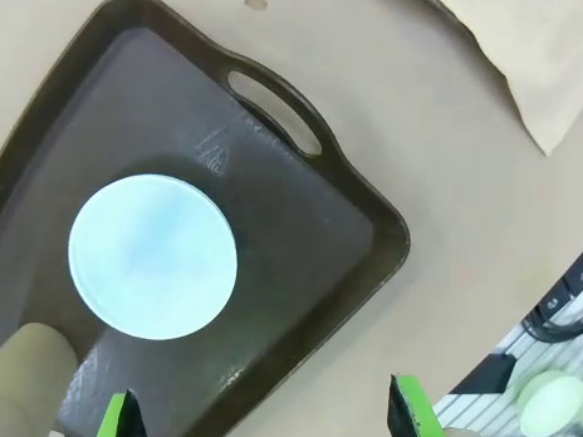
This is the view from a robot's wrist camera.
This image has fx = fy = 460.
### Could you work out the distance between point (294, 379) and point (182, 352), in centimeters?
10.2 cm

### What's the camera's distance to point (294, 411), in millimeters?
398 mm

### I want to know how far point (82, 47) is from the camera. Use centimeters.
28.1 cm

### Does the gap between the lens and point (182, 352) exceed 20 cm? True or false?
true

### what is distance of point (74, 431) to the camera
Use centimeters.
38.4 cm

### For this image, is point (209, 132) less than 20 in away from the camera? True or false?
true

